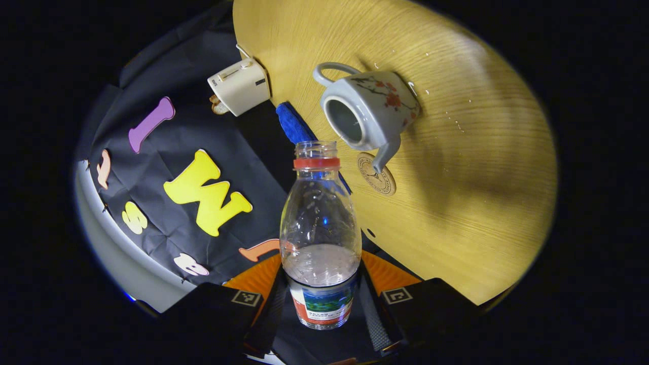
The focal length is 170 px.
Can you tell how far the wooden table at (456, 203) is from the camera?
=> Around 17.4 cm.
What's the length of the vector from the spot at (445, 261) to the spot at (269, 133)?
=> Around 71.5 cm.
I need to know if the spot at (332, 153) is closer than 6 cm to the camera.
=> No.
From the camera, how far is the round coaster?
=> Around 34.5 cm.
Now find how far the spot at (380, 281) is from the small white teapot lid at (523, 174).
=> Not in view.
